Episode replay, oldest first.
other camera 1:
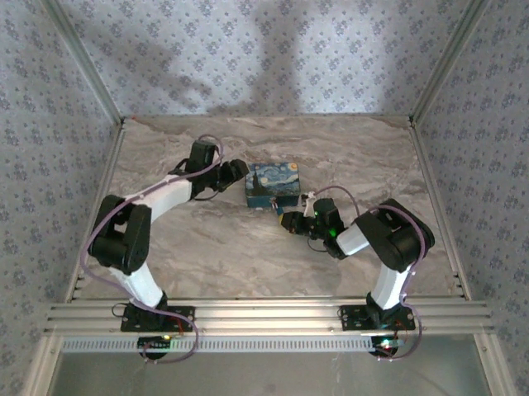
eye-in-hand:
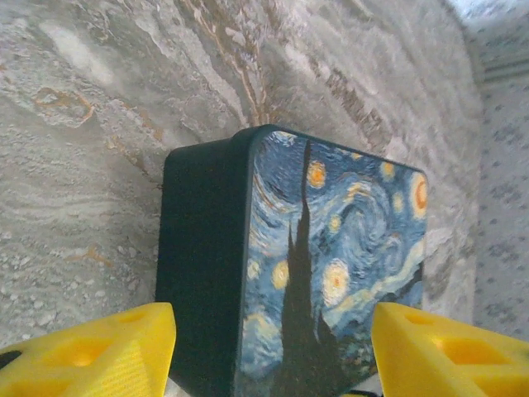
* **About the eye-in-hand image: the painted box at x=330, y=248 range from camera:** 0.16 m
